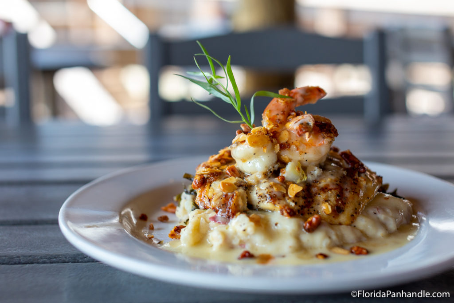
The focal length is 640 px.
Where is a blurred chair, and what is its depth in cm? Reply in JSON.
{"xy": [276, 60], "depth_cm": 109.3}
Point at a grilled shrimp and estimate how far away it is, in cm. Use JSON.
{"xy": [299, 127], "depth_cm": 44.0}
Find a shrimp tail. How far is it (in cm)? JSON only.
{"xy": [307, 95], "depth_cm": 47.2}
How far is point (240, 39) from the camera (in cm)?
108.2
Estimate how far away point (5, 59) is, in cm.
116.7
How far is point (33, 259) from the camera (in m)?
0.375
